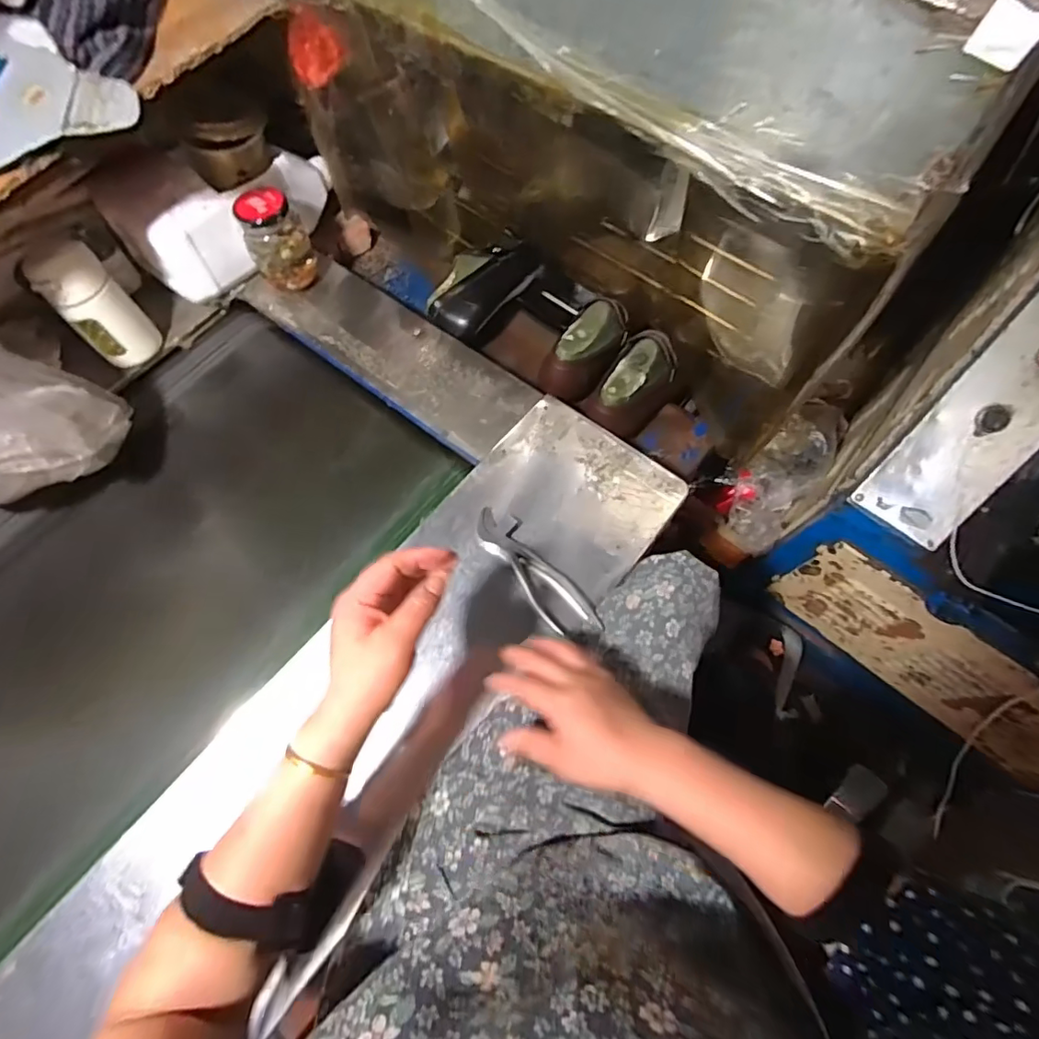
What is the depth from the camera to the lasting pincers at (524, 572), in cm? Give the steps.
Edge pixels: (485, 507), (596, 632)
True size across the view ≈ 18.6 cm
Size in pixels = √((596 − 485)² + (632 − 507)²) = 167 px
Focal length ≈ 540 px
Distance = focal length × true size ÷ size in pixels = 540 × 18.6 ÷ 167 = 60.1 cm
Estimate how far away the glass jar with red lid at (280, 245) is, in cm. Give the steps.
Edge pixels: (251, 189), (302, 290)
True size across the view ≈ 15.9 cm
Size in pixels = √((302 − 251)² + (290 − 189)²) = 113 px
Distance = focal length × true size ÷ size in pixels = 540 × 15.9 ÷ 113 = 76.0 cm
